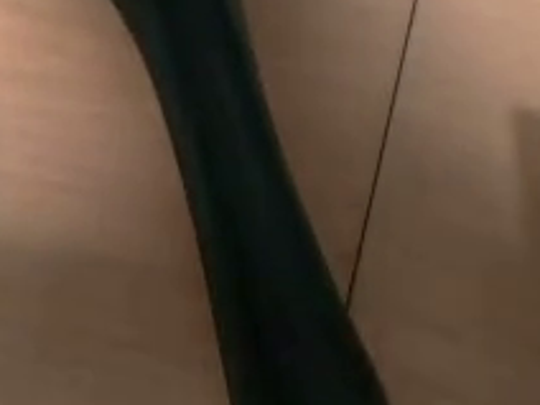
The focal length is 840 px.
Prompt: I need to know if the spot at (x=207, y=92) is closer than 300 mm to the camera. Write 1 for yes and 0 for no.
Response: 1

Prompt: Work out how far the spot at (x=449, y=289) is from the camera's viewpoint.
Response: The depth is 146 mm.

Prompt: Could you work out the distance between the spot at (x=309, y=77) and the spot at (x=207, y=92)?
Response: Around 27 mm, point to point.

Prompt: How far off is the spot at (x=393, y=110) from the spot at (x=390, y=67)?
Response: approx 9 mm

